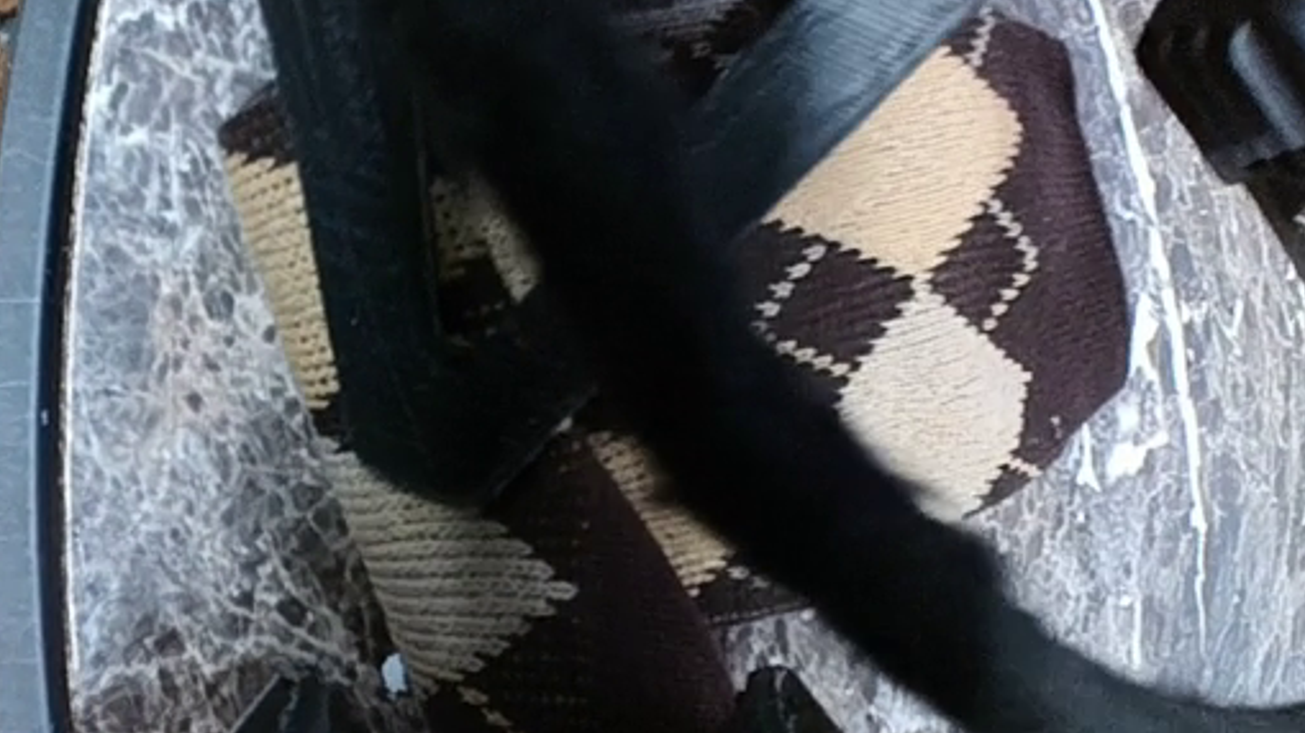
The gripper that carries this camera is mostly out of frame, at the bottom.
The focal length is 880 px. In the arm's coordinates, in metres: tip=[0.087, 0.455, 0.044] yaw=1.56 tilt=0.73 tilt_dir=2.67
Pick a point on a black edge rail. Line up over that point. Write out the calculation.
Black edge rail: at (24, 278)
Spot straight below the gripper: (500, 694)
Offset right in the image ~ -0.054 m
Offset up in the image ~ 0.046 m
Image right, in the arm's axes = (cos(yaw), sin(yaw)) = (cos(1.56), sin(1.56)) = (0.011, 1.000)
Image up, in the arm's axes = (-sin(yaw), cos(yaw)) = (-1.000, 0.011)
Move = offset right * image right + offset up * image up = -0.054 * (0.011, 1.000) + 0.046 * (-1.000, 0.011) = (-0.047, -0.053) m
Goal = tip + move = (0.087, 0.455) + (-0.047, -0.053) = (0.040, 0.402) m
Distance to move = sqrt((-0.047)**2 + (-0.053)**2) = 0.071 m
Lined up to begin with (within 0.02 m)? 0.071 >= 0.02, so no
